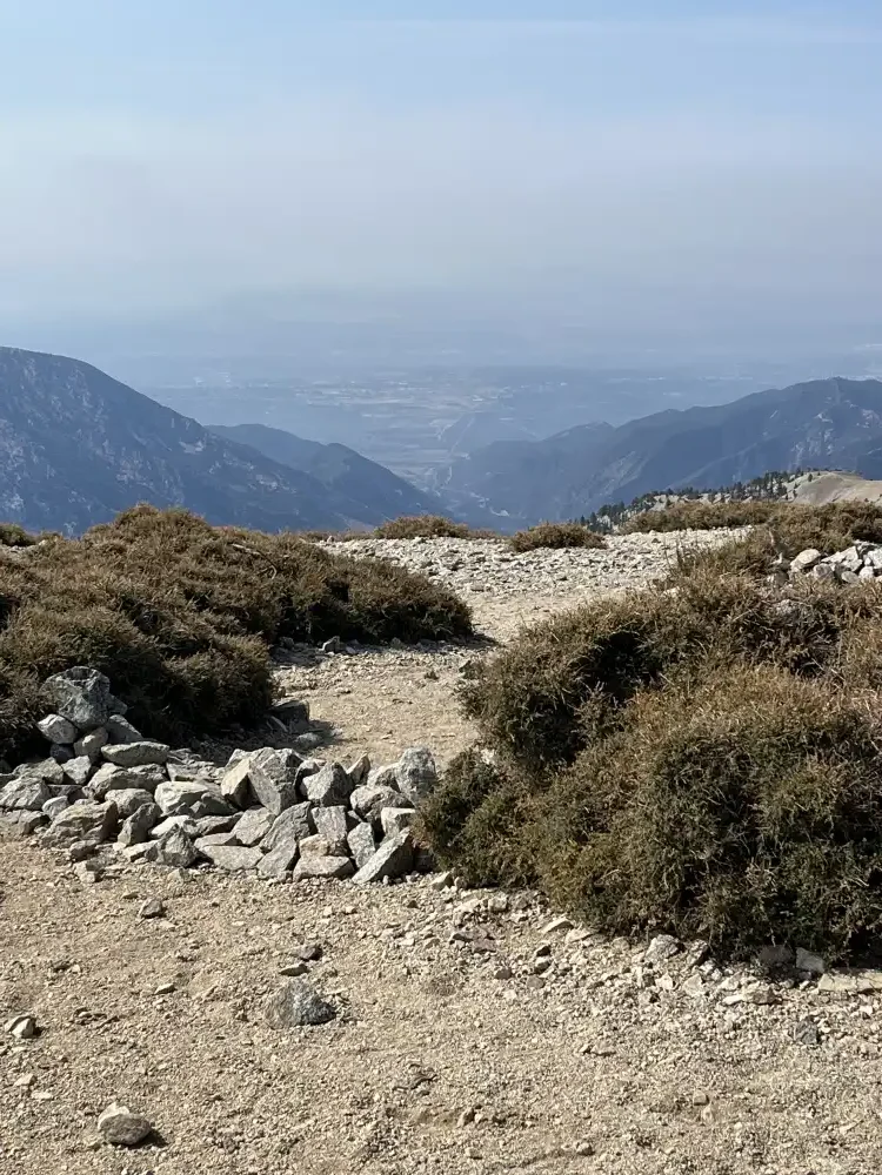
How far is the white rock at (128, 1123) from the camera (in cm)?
405.5
